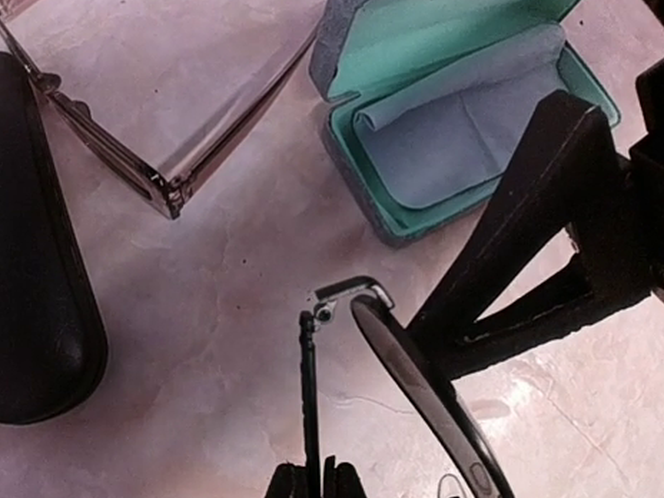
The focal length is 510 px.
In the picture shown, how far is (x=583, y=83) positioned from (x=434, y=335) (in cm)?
20.9

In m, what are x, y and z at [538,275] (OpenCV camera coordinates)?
(0.098, 0.013, 0.226)

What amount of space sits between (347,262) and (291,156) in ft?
0.17

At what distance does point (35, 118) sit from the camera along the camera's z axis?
176mm

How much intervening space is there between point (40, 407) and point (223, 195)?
11.2cm

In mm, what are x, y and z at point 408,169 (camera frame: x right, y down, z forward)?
(34, -35, 223)

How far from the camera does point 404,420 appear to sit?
19.6 centimetres

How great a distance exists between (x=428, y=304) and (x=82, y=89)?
0.618ft

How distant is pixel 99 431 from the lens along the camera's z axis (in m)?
0.17

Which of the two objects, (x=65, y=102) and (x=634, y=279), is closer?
(x=634, y=279)

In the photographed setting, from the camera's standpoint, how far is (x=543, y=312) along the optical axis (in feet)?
0.42

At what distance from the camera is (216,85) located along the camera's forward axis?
8.78 inches

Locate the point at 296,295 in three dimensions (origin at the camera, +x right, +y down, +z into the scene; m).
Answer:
(-0.014, 0.019, 0.203)

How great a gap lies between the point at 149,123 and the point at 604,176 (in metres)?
0.18

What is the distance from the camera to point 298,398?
19.2cm

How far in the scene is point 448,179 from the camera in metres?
0.23

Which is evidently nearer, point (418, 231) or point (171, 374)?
point (171, 374)

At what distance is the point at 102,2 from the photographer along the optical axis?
22.5 cm

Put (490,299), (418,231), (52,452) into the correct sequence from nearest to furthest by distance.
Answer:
(490,299)
(52,452)
(418,231)

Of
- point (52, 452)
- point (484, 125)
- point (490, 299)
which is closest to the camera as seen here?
point (490, 299)

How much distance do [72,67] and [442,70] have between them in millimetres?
176

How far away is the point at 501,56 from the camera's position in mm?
223
